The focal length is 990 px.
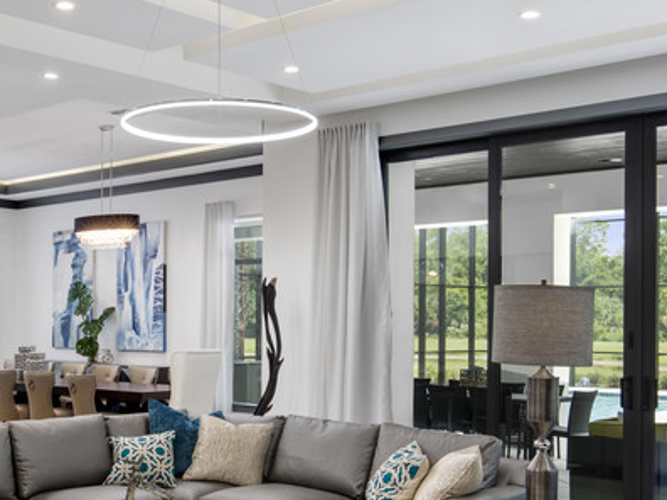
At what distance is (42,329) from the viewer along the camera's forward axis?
12.5 meters

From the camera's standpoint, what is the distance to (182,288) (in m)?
11.1

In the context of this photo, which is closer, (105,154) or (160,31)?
(160,31)

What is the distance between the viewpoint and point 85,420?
5.34m

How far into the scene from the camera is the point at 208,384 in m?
7.67

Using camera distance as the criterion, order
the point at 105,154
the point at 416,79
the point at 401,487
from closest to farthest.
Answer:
the point at 401,487 < the point at 416,79 < the point at 105,154

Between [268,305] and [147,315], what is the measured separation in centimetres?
417

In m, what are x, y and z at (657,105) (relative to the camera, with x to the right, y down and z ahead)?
(1.89, -0.84, 6.20)

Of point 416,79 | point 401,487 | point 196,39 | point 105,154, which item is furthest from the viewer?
point 105,154

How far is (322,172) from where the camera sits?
7.51m

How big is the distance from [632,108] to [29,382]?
5078 mm

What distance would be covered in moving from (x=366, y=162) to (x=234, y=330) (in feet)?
12.6

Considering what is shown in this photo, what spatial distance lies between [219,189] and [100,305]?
2.33 meters

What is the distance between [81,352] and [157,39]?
648 centimetres

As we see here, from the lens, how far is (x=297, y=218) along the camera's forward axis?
7.62 meters

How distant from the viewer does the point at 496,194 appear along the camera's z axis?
273 inches

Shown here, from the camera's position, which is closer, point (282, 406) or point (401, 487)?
point (401, 487)

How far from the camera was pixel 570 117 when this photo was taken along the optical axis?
6515 millimetres

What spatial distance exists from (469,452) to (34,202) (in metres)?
9.53

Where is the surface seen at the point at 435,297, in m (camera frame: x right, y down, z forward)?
(0.71, 0.35, 7.26)

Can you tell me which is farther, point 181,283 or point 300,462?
point 181,283

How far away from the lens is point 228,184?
10781 millimetres

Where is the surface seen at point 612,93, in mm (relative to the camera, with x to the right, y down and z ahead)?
(1667, -937, 6355)
